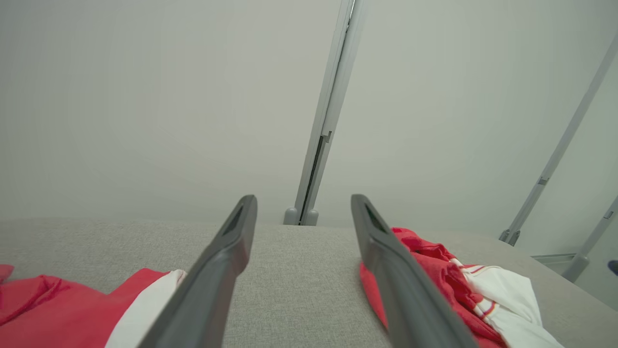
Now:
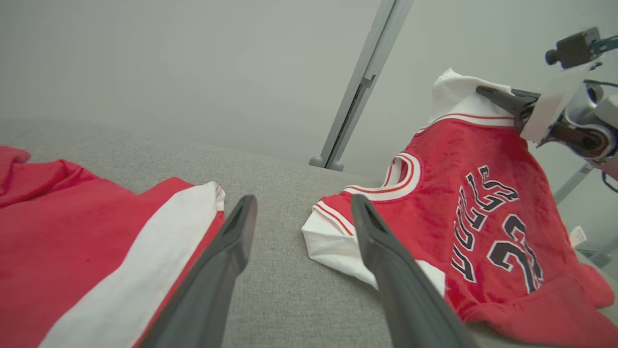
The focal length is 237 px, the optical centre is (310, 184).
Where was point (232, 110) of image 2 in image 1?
[205, 179]
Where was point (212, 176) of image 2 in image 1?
[180, 258]
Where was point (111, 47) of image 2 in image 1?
[86, 138]
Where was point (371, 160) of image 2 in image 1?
[343, 204]
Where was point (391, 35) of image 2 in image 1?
[338, 97]
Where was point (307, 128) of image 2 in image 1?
[278, 184]
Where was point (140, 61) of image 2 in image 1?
[114, 146]
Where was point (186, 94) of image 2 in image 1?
[160, 170]
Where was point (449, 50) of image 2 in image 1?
[391, 102]
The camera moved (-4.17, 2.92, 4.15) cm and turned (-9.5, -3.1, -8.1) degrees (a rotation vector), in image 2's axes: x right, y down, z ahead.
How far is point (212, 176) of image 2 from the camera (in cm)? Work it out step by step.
Same point in image 1: (180, 258)
Lens distortion: small
With the camera's turn undone = (180, 258) rotated by (9.5, 3.1, 8.1) degrees = (194, 199)
Parallax in y = 199 − 176 = 23 px
Pixels from centre = 199 − 184 = 15 px
Depth = (focal length × move down − pixels from centre × move ahead) ÷ parallax = (237 × 2.92 − 15 × 4.15) ÷ 23 = (692.04 − 62.25) ÷ 23 = 629.79 ÷ 23 = 27.4 cm
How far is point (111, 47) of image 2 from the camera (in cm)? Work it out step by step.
Same point in image 1: (86, 138)
Lens distortion: too large to triangulate
Estimated depth ≈ 48.5 cm
